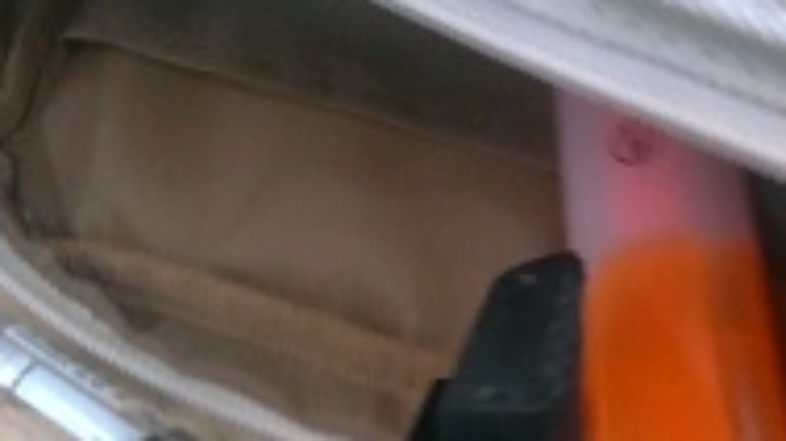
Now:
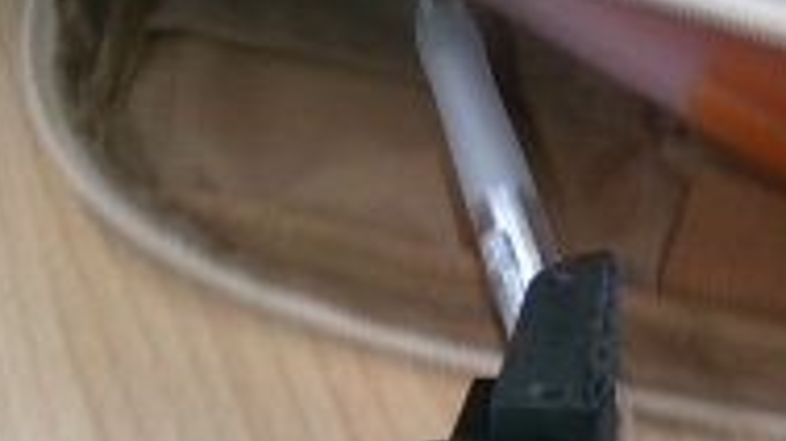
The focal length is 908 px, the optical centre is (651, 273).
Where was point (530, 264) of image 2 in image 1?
hidden
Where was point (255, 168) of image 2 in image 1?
[181, 227]
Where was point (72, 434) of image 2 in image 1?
out of view
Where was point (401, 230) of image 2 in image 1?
[349, 321]
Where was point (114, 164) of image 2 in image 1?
[15, 212]
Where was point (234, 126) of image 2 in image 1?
[159, 173]
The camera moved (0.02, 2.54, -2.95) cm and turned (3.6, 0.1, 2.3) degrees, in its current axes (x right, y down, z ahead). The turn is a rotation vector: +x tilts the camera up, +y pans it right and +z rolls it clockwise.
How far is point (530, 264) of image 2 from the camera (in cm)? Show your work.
Same point in image 1: hidden, so can't triangulate
Depth ≈ 15.0 cm
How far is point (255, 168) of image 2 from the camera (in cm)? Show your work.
Same point in image 1: (181, 227)
Lens distortion: small
Corrected for the turn = (181, 227) rotated by (-3.6, -0.1, -2.3) degrees = (179, 303)
Parallax in y = 303 − 168 = 135 px
Pixels from centre = 303 − 273 = 30 px
Depth = (focal length × move down − pixels from centre × move ahead) / parallax = (908 × 2.54 − 30 × (-2.95)) / 135 = (2306.32 − (-88.5)) / 135 = 2394.82 / 135 = 17.7 cm
